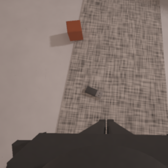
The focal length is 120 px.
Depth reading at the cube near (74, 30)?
Approximately 25.2 cm
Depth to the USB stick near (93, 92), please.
Approximately 22.9 cm
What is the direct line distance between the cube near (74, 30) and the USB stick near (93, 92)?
Approximately 13.6 cm
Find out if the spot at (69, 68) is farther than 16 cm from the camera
Yep
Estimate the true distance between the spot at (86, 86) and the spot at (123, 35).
Approximately 15.6 cm
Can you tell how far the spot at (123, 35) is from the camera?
Approximately 27.2 cm
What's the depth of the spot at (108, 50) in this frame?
Approximately 26.3 cm
